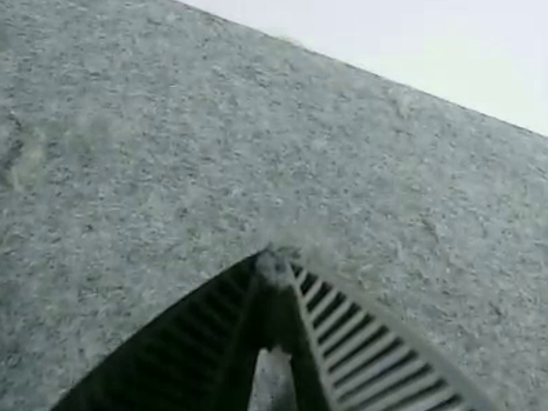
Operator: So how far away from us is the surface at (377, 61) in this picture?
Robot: The surface at (377, 61) appears at a camera distance of 45.9 cm.
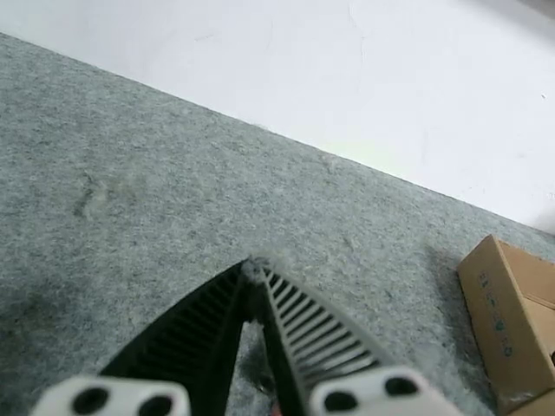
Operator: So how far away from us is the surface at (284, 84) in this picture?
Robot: The surface at (284, 84) appears at a camera distance of 43.0 cm.
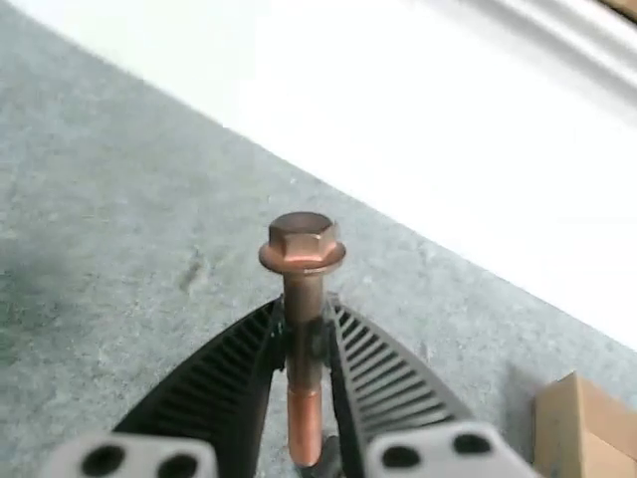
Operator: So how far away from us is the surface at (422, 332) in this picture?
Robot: The surface at (422, 332) appears at a camera distance of 42.9 cm.
